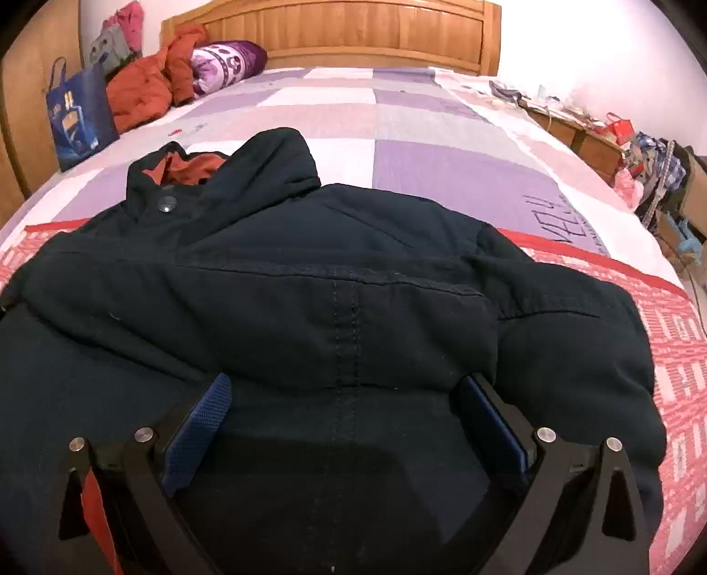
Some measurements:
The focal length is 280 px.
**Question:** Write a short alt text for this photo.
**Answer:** A dark jacket lies spread across a bed in front of two gripper jaws.

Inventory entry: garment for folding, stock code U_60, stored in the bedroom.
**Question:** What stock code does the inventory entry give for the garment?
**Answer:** Stock code U_60.

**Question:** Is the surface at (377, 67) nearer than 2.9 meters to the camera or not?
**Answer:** Yes.

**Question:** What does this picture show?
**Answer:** It shows a bedroom with a dark garment laid over a checked bedspread, a wooden headboard behind it, and the jaws of a gripper at the bottom edge.

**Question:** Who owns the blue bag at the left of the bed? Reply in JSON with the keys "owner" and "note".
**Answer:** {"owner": null, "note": "The photo can't show who owns the bag."}

